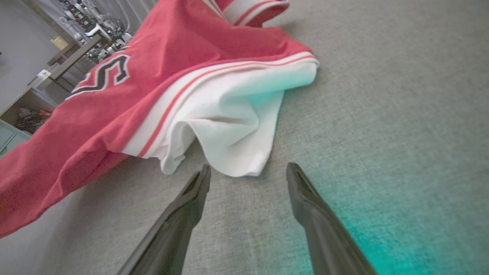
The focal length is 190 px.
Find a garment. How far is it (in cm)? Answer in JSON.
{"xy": [197, 78], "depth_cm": 12.6}
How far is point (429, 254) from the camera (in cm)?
6.9
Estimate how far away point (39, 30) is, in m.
2.204
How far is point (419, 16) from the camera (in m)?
0.132
